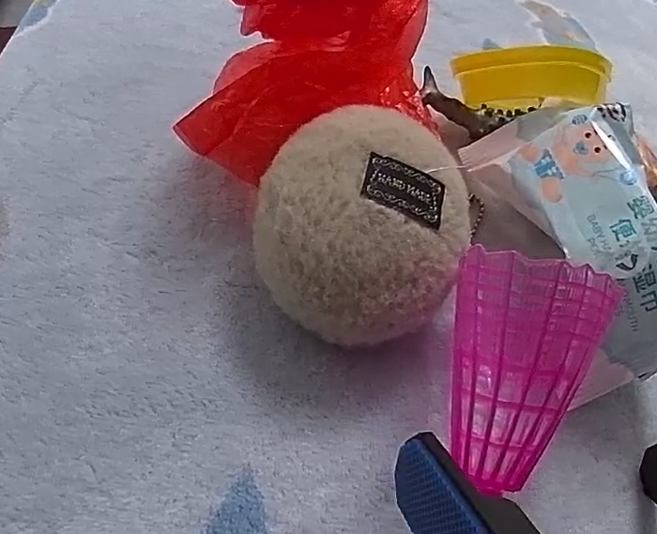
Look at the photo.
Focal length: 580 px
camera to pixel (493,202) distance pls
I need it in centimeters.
23.0 cm
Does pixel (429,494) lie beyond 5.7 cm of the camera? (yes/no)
yes
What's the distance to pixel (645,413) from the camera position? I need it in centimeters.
18.1 cm
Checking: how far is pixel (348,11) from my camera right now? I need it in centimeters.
18.8 cm
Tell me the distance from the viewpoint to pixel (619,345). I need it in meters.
0.171 m
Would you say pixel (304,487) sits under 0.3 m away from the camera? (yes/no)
yes
